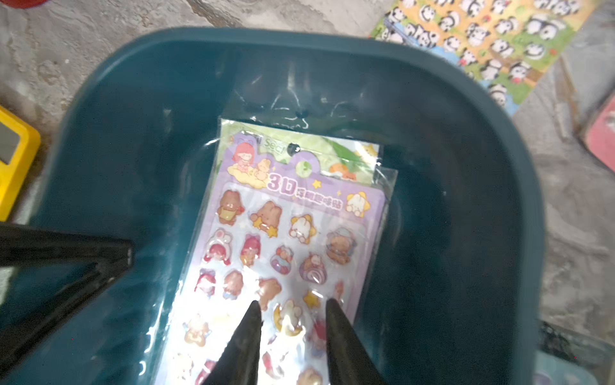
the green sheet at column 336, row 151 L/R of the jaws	Right
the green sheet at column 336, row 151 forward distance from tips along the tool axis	5.4 centimetres
